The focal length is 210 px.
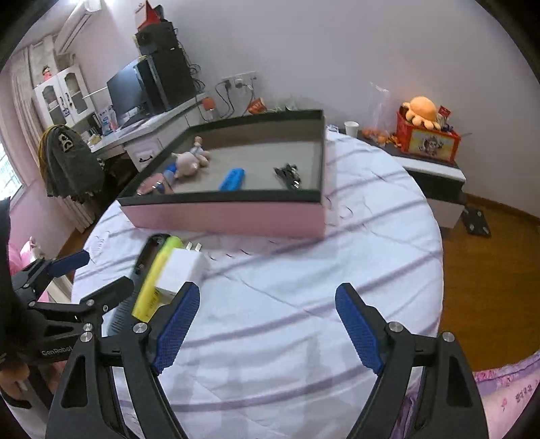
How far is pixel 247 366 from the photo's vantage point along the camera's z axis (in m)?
0.133

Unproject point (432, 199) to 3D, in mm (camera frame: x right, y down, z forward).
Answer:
(823, -159, 777)

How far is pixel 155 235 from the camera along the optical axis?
24.3 centimetres

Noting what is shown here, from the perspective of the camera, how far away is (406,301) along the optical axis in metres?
0.139

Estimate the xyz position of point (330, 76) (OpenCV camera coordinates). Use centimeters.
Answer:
(33.7, -81.6, 83.7)

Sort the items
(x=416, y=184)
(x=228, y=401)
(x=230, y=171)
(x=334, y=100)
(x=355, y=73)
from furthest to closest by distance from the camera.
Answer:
1. (x=334, y=100)
2. (x=355, y=73)
3. (x=230, y=171)
4. (x=416, y=184)
5. (x=228, y=401)

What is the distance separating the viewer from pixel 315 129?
1.080ft

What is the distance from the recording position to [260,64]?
89.3 cm

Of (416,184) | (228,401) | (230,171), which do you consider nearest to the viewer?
(228,401)

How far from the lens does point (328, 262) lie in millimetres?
182

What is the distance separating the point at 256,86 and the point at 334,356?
1293 mm

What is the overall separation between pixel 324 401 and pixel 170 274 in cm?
17.6

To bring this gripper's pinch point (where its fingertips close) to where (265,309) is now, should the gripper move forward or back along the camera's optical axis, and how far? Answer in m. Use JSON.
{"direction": "forward", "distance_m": 0.036}

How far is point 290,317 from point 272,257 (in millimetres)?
63

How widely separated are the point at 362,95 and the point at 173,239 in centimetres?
114.5

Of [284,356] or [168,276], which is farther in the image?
[168,276]

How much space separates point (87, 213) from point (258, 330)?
244.2 centimetres

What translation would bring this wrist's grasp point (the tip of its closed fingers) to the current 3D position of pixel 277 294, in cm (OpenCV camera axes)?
(0.8, 1.7, 4.3)

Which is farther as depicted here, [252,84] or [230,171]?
[252,84]

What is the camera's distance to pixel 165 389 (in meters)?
0.124

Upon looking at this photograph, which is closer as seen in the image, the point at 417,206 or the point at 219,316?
the point at 219,316

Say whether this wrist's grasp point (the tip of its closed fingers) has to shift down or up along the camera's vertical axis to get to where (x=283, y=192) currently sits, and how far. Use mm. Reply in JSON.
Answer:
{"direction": "up", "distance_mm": 69}

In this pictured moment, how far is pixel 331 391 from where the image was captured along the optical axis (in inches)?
4.25

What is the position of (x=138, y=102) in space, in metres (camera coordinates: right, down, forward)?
(-0.919, -0.927, 1.077)

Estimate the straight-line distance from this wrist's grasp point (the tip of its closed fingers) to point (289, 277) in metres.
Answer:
0.055

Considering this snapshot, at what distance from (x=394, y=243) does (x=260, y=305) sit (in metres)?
0.142

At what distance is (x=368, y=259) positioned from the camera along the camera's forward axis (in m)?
0.174
